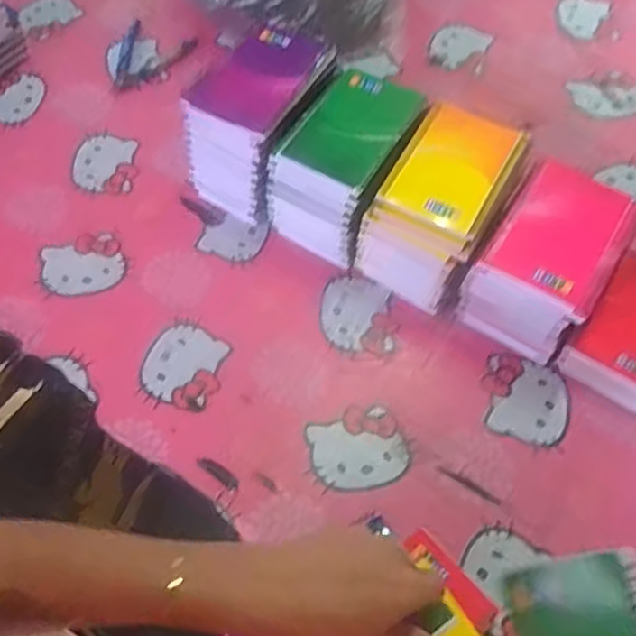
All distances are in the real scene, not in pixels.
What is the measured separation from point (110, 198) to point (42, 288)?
0.409 feet

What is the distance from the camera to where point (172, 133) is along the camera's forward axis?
0.765 m

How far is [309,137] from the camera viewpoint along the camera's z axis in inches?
24.91

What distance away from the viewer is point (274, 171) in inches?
24.77

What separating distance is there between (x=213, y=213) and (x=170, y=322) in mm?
133

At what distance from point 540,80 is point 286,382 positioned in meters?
0.484

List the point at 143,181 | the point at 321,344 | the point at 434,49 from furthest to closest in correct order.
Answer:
the point at 434,49 > the point at 143,181 > the point at 321,344

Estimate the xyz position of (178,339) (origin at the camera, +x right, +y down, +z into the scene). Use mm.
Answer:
(-130, 20, 637)

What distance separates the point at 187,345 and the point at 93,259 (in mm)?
139

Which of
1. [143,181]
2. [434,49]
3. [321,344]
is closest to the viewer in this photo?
[321,344]

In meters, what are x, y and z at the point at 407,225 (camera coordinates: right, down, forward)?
(0.074, -0.078, 0.603)

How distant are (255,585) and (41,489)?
25.1 centimetres

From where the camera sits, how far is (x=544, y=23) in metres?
0.888

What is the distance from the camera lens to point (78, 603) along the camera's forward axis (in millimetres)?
364

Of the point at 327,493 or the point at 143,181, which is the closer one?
the point at 327,493

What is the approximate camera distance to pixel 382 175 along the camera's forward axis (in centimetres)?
61.4

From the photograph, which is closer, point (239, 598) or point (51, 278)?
point (239, 598)

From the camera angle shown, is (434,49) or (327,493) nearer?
(327,493)

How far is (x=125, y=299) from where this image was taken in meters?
0.660

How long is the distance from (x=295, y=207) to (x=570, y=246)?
0.791 ft

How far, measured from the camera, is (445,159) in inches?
24.60

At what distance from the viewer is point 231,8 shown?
765mm

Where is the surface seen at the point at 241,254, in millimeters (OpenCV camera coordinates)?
(-77, -62, 689)
